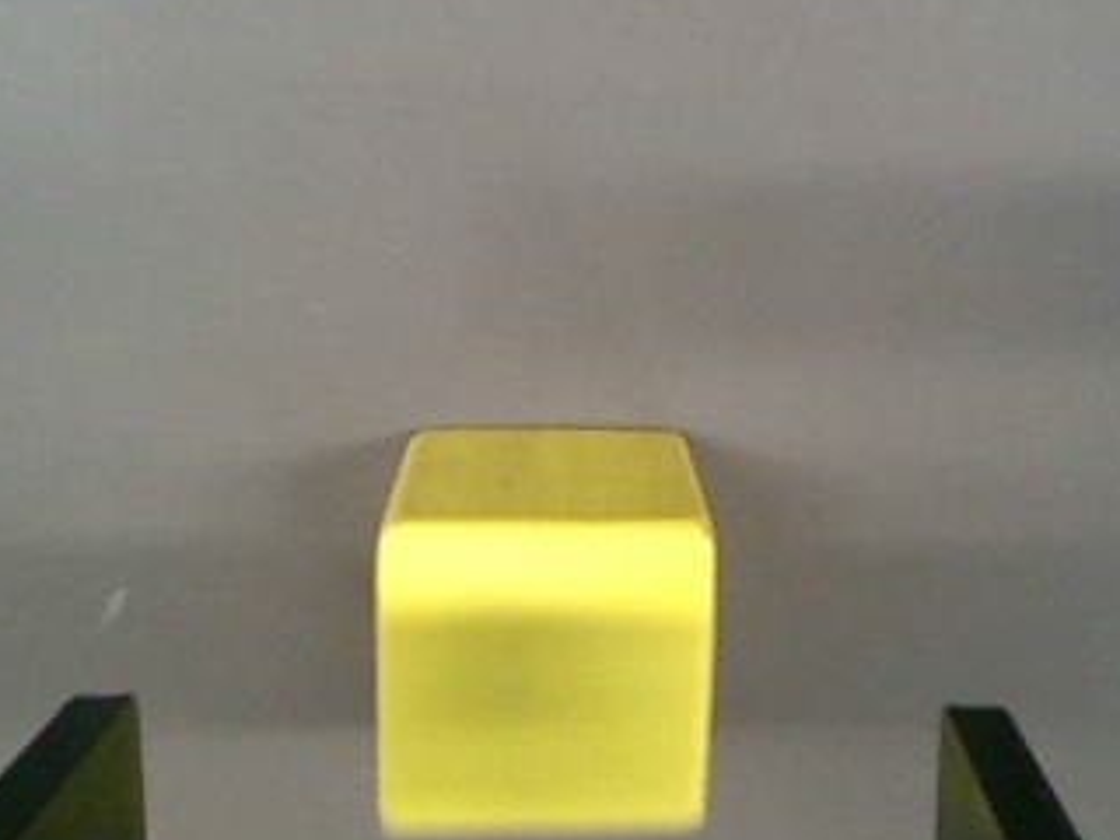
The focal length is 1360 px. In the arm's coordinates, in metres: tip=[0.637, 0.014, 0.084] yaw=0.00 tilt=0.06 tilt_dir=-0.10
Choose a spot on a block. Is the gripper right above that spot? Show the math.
Block: pixel (544, 554)
Going straight down, the gripper lands at: (552, 614)
Gap right in the image ~ -0.001 m
Gap up in the image ~ 0.009 m
Image right, in the arm's axes = (cos(yaw), sin(yaw)) = (cos(0.00), sin(0.00)) = (1.000, 0.000)
Image up, in the arm's axes = (-sin(yaw), cos(yaw)) = (0.000, 1.000)
Move = gap right * image right + gap up * image up = -0.001 * (1.000, 0.000) + 0.009 * (0.000, 1.000) = (-0.001, 0.009) m
Goal = tip + move = (0.637, 0.014) + (-0.001, 0.009) = (0.636, 0.023) m
Distance to move = sqrt((-0.001)**2 + 0.009**2) = 0.009 m
Lined up (within 0.02 m)? 0.009 < 0.02, so yes
